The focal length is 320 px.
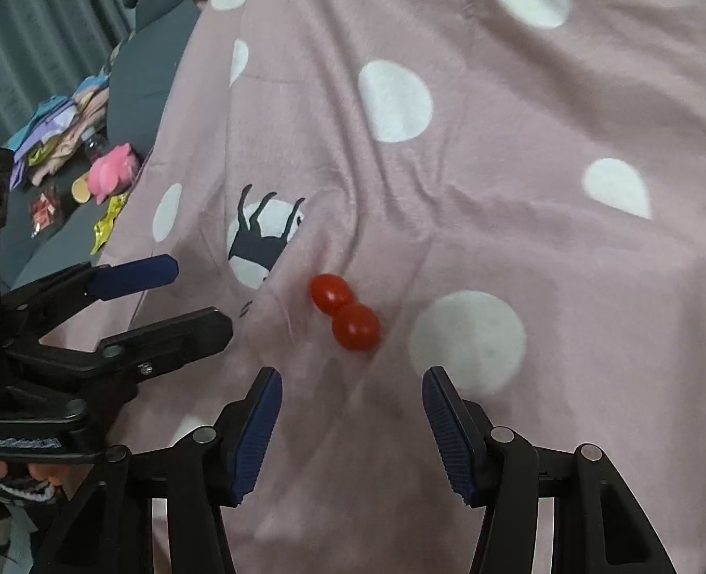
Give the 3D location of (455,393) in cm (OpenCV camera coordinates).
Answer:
(3.3, 3.4, 9.4)

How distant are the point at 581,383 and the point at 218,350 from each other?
0.181 metres

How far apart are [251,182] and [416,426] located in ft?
0.700

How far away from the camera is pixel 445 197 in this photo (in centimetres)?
21.8

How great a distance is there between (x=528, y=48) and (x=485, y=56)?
1.50 inches

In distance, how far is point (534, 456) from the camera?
2.45 inches

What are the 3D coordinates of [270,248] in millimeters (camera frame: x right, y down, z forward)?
(-63, -30, 238)

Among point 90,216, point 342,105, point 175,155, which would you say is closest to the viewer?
point 342,105

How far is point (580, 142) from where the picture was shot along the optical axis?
0.628ft

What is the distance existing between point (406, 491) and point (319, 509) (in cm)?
4.5

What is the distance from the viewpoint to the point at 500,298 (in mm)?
187

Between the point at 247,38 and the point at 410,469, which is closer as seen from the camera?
the point at 410,469

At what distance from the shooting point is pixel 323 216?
8.51 inches

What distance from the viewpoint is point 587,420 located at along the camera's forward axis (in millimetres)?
123

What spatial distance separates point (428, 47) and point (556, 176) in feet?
0.479

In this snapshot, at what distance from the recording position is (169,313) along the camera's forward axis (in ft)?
0.760

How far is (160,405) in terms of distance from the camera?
0.190 meters

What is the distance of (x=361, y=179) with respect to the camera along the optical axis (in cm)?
23.3

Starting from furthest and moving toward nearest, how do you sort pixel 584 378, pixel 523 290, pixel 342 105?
pixel 342 105
pixel 523 290
pixel 584 378

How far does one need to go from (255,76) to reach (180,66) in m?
0.190

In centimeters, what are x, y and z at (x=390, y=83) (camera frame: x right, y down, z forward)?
(2.9, -15.8, 21.2)

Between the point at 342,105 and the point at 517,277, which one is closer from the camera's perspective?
the point at 517,277
